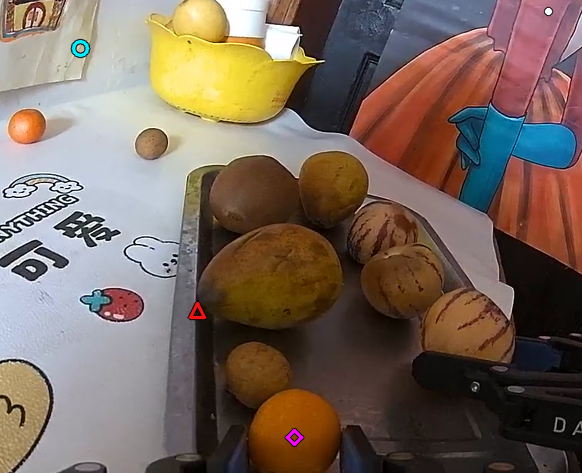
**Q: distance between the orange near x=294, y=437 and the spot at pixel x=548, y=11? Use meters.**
approximately 0.860 metres

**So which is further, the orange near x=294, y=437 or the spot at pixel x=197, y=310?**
the spot at pixel x=197, y=310

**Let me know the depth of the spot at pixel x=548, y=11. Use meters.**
approximately 0.672 metres

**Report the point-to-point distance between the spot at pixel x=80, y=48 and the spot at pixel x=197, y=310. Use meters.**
approximately 0.382 metres

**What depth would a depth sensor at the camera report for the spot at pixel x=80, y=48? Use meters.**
approximately 0.436 metres

